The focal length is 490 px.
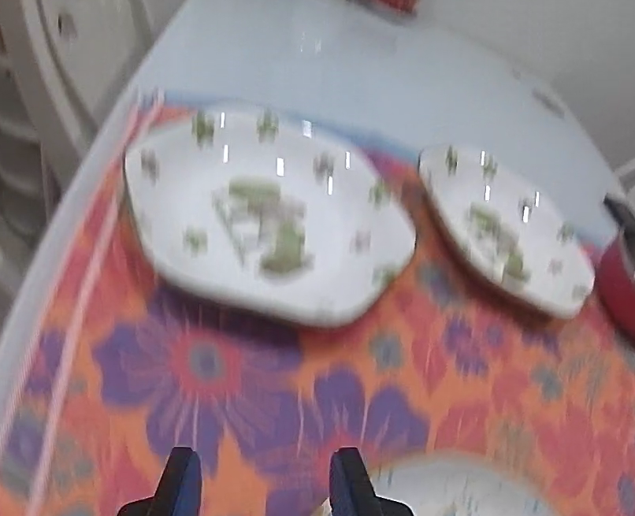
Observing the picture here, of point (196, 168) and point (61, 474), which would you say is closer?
point (61, 474)

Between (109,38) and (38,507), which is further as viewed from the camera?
(109,38)

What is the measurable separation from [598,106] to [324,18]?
0.783 m

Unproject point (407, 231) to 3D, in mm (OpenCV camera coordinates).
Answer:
(62, -19, 330)

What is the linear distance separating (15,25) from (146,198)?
0.228 m

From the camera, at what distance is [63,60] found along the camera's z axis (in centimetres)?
41.5

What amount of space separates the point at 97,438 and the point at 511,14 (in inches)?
43.19

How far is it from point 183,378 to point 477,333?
0.212 m

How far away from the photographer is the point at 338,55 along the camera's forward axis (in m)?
0.608

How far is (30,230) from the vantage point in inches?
43.13

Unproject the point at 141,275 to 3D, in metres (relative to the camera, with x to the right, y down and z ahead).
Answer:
(-0.101, 0.008, 0.266)

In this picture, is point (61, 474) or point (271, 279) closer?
point (61, 474)

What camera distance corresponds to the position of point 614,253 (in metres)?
0.424

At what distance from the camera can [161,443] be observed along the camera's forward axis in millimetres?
207

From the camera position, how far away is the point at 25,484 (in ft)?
0.553

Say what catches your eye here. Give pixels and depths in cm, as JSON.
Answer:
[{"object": "orange-and-purple flowered cloth", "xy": [235, 380], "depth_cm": 24.5}]

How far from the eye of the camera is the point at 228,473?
0.211 meters

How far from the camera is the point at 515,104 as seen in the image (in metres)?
0.777
